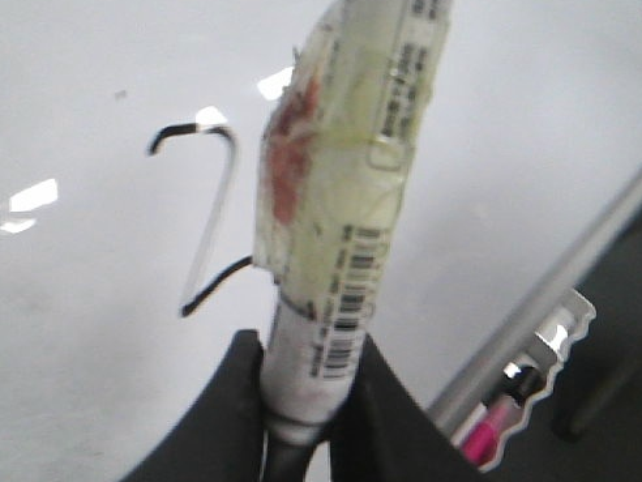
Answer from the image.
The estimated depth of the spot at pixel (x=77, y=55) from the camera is 0.175 meters.
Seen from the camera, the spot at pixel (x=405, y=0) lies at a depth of 0.077 meters.
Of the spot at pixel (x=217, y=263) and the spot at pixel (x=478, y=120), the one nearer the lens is the spot at pixel (x=217, y=263).
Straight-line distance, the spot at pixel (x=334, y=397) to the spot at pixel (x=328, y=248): 0.024 meters.
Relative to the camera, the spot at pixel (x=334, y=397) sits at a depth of 0.097 meters.
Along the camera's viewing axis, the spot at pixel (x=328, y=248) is 0.086 meters out.
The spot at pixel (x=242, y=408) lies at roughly 0.086 meters from the camera.
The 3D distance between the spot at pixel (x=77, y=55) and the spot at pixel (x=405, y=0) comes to 0.127 meters.
